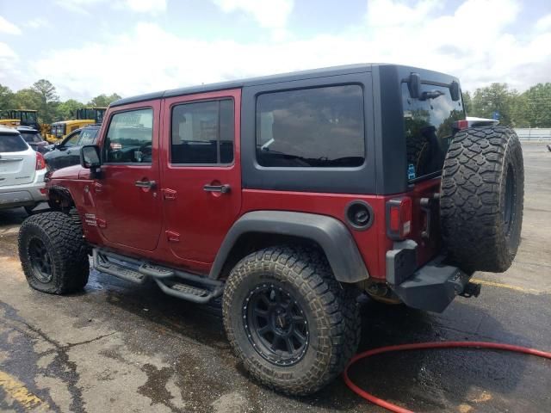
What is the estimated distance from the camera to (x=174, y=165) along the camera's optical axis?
11.2 ft

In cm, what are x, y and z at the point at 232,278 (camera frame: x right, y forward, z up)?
(-28, 290, -47)

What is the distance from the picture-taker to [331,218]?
259cm

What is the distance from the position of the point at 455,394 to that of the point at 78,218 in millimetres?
3825

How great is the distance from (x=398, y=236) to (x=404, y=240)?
84 mm

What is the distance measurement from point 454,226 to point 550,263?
3717mm

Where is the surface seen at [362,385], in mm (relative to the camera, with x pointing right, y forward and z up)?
(580, 2926, -1186)

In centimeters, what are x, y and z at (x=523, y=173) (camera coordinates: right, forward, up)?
(185, 329, 25)

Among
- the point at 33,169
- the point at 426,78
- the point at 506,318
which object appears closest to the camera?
the point at 426,78

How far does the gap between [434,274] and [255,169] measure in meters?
1.30

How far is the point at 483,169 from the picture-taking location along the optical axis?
2.54 m

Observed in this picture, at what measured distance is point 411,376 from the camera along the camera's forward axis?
3020 mm

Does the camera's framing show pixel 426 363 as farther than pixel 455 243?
Yes

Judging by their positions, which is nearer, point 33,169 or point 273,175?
point 273,175

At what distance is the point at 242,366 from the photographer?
3.17 metres

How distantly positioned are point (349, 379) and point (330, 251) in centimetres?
107

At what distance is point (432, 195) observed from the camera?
2.89m

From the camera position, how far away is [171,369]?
313cm

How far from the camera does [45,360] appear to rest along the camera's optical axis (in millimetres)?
3252

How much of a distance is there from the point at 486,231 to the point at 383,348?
1.28m

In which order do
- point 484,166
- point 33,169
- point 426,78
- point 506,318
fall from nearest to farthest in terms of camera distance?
point 484,166, point 426,78, point 506,318, point 33,169

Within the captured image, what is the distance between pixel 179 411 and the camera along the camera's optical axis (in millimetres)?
2652

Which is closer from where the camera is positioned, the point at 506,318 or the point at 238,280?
the point at 238,280
